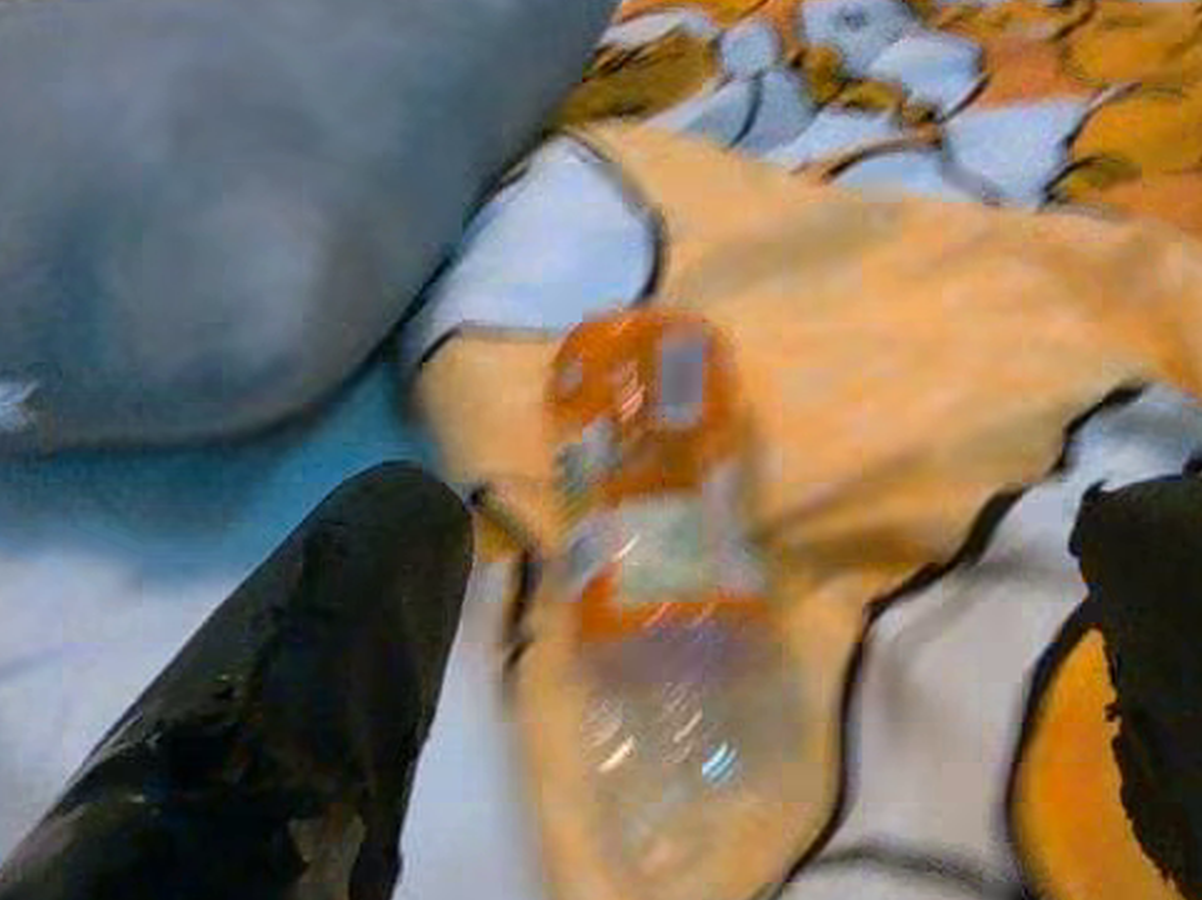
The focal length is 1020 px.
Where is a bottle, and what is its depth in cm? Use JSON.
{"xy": [693, 703], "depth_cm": 26.9}
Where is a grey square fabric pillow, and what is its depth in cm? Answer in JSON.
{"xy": [198, 156], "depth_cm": 30.2}
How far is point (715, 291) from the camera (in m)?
0.397
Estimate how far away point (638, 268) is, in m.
0.405
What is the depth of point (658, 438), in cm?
31.1
